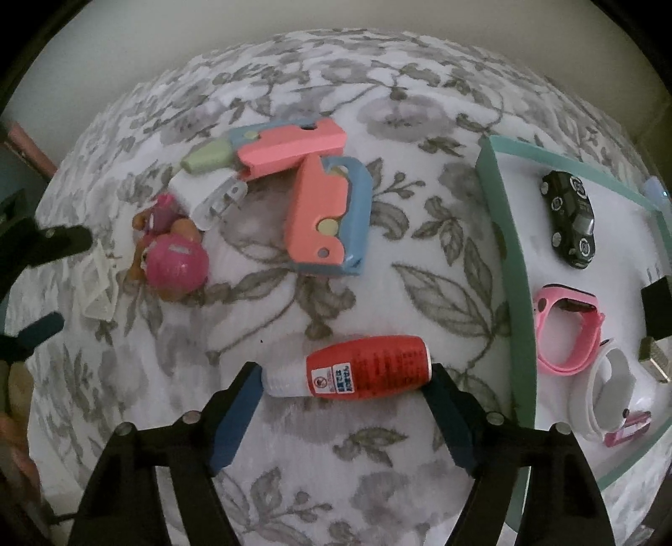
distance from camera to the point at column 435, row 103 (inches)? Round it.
Maybe 6 in.
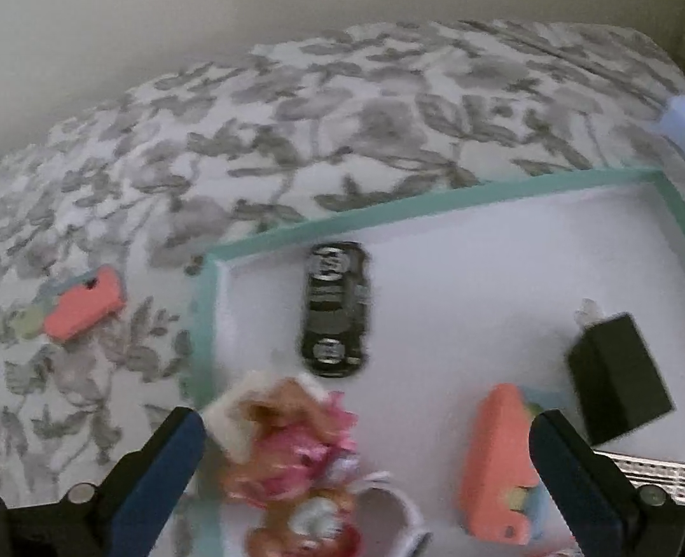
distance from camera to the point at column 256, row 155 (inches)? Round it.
Maybe 12 in.
